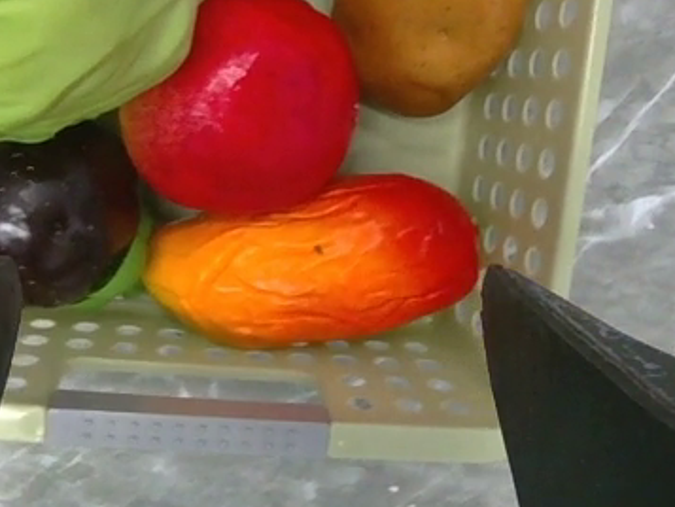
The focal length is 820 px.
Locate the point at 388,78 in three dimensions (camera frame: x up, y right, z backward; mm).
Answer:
(56, 16, -257)

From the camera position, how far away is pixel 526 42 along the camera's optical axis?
0.263 m

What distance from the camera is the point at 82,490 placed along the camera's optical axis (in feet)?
1.047

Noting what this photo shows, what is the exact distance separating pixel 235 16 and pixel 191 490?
19.1 centimetres

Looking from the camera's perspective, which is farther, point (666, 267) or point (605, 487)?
point (666, 267)

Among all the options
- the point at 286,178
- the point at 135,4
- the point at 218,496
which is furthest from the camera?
the point at 218,496

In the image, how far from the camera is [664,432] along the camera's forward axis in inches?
3.24

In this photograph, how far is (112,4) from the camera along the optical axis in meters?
0.170

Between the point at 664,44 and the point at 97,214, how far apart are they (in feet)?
0.736

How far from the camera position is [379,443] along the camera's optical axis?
0.791ft

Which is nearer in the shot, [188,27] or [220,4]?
[188,27]

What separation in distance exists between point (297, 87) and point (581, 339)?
0.144 metres

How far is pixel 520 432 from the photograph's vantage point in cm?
12.8

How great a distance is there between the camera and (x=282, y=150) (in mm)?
238

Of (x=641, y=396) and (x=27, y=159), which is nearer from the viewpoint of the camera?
(x=641, y=396)

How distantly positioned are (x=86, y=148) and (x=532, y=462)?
16.8cm

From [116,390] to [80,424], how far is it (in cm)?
3.1

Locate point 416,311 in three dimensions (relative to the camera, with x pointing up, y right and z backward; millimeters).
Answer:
(-18, 25, -273)

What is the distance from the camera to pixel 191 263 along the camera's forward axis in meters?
0.267

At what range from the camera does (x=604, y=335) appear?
11.0cm

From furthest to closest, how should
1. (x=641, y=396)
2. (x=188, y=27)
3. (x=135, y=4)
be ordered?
(x=188, y=27) → (x=135, y=4) → (x=641, y=396)

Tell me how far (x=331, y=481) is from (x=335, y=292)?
0.352 ft

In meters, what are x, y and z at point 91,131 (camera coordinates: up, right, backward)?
(0.038, -0.076, -0.245)
